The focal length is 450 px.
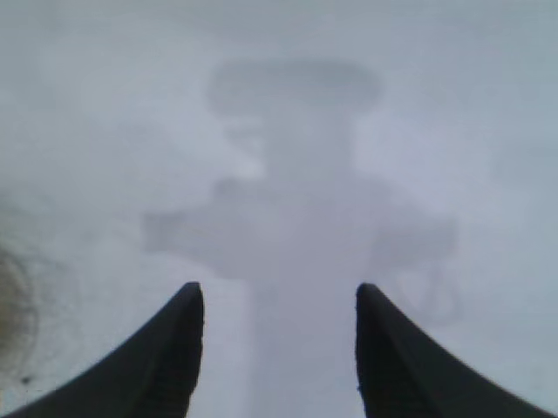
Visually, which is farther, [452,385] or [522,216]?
[522,216]

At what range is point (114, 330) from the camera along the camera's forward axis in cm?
24.8

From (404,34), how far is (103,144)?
166 millimetres

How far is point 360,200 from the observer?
0.237 m

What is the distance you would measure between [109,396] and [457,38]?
0.225m

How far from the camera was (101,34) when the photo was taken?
0.232 m

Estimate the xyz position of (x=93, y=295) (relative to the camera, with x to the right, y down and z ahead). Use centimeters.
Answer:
(-10.3, 5.3, 24.6)

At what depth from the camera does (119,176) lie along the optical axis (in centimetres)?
23.9

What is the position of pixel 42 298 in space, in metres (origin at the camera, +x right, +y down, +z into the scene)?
(-0.131, 0.054, 0.247)

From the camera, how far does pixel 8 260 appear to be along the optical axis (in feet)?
0.806

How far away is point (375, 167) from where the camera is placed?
0.235 meters

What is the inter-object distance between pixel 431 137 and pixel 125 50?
164 mm

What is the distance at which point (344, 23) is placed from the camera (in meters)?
0.228

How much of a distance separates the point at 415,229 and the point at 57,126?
19.7cm

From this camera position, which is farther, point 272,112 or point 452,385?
point 272,112

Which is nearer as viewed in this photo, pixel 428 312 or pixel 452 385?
pixel 452 385

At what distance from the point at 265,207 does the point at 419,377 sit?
16.6 centimetres

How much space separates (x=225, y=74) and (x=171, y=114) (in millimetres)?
35

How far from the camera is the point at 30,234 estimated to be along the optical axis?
0.800 ft

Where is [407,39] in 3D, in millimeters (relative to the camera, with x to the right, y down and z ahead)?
(64, -81, 228)

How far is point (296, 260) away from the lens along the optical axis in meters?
0.241
